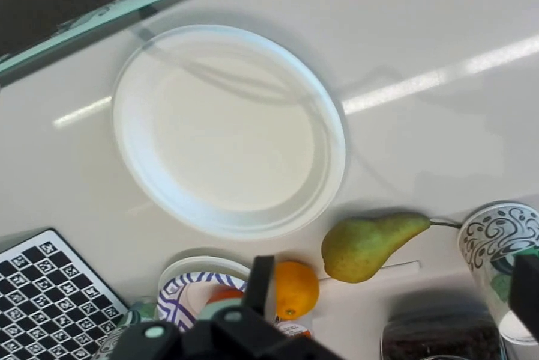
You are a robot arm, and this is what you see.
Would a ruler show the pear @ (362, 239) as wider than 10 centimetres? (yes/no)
No.
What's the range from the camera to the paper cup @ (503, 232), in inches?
Approximately 16.3 inches.
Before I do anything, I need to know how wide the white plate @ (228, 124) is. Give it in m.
Best guess: 0.221 metres.
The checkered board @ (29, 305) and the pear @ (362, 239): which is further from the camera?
The checkered board lies farther out.
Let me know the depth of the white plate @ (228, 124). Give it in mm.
The white plate @ (228, 124) sits about 420 millimetres away.
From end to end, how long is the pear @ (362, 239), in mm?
I'd guess 96 millimetres.
